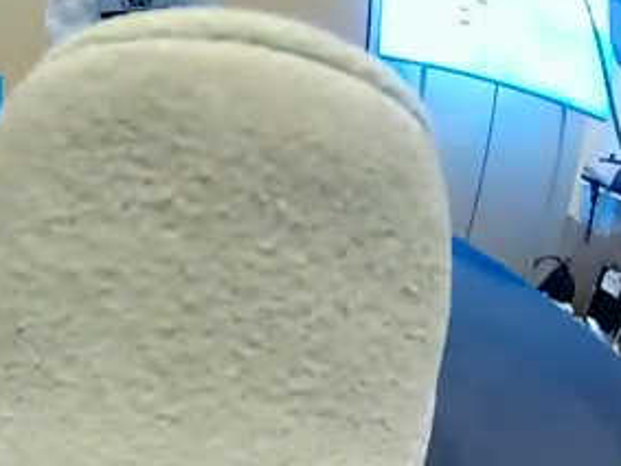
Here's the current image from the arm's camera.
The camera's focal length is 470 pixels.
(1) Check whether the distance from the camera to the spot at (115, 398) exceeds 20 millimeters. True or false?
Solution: True.
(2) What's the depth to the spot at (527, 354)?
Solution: 300 millimeters.
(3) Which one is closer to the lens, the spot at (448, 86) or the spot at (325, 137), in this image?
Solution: The spot at (325, 137).
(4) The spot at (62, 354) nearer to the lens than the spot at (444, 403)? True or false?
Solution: True.
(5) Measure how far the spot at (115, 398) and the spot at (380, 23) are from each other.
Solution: 2186 millimeters.
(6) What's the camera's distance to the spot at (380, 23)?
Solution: 1964 millimeters.
